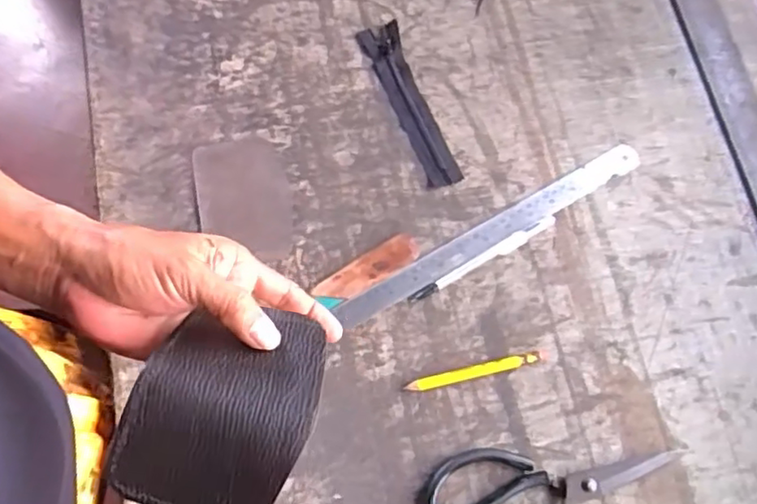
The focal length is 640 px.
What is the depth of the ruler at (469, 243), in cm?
58.9
